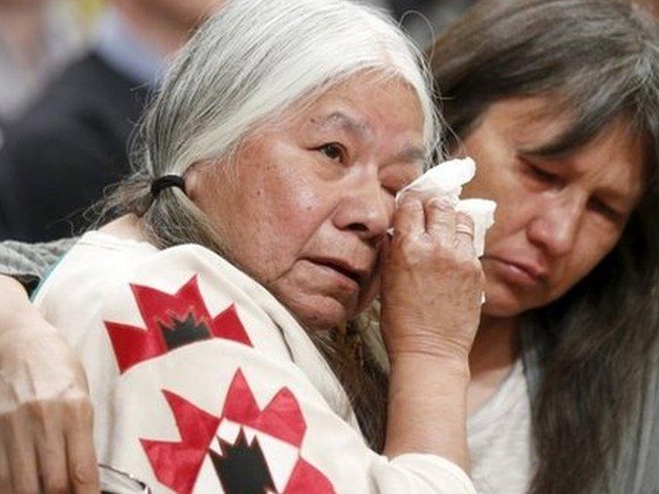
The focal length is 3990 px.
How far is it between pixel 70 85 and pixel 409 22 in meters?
1.96

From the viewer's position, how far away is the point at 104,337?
4406 mm

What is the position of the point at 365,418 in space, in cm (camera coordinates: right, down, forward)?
(5, 21, 498)

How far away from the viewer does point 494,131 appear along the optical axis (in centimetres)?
577

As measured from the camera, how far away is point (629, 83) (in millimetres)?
5674

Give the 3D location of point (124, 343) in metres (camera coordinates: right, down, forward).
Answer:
(-0.23, 0.11, 4.38)

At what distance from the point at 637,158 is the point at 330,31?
101 cm

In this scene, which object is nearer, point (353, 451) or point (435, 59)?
point (353, 451)

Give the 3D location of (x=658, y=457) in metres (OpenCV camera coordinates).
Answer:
(0.48, 0.31, 5.78)

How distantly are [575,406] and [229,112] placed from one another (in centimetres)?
120

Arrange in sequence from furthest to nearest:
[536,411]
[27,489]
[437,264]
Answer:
[536,411] > [437,264] > [27,489]

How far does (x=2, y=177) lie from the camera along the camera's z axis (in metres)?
7.88

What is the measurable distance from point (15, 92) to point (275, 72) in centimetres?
538

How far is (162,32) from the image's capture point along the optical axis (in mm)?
8276

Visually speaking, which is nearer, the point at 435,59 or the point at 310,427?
the point at 310,427

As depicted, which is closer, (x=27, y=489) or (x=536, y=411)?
(x=27, y=489)

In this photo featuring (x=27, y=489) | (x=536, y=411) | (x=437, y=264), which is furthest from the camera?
(x=536, y=411)

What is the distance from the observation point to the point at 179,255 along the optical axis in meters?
4.51

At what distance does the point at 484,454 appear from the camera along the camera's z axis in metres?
5.67

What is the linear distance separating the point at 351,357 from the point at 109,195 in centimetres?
40

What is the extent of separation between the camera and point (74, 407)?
417cm

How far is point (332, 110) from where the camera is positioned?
188 inches

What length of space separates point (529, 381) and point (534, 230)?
0.89 feet
